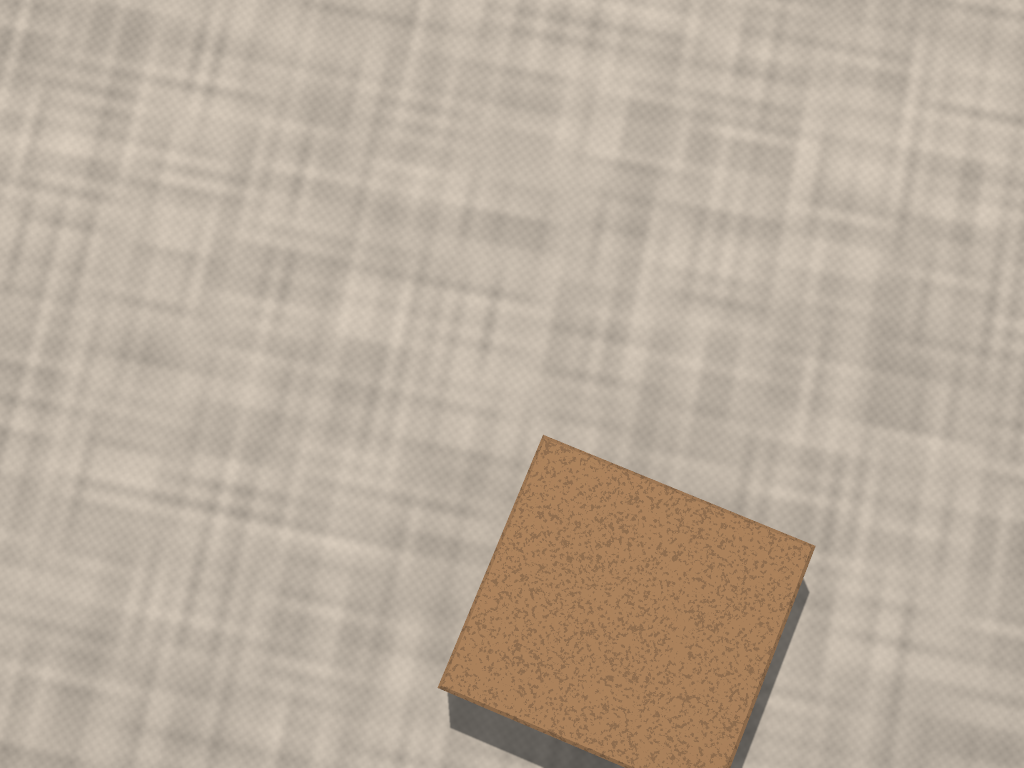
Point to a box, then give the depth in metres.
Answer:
(626, 615), 0.349 metres

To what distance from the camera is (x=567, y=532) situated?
35.3 cm

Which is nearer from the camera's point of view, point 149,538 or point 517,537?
point 517,537

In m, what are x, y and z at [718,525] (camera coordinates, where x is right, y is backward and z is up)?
(0.044, -0.352, -0.030)

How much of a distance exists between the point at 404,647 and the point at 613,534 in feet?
0.202

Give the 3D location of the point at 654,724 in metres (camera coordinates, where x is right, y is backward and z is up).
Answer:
(0.030, -0.345, -0.071)

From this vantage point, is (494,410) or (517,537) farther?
(494,410)

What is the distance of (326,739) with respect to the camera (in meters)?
0.378

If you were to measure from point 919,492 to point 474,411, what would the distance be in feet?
0.344

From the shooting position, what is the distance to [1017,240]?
395 millimetres

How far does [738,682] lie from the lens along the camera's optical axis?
0.346m

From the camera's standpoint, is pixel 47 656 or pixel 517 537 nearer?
pixel 517 537

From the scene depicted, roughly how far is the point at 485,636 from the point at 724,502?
2.77 inches

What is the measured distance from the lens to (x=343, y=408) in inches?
15.42

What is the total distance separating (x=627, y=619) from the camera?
0.349 meters

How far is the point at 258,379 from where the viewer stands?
1.291ft

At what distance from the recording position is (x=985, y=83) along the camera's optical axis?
402 mm

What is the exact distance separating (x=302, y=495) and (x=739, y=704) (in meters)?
0.113
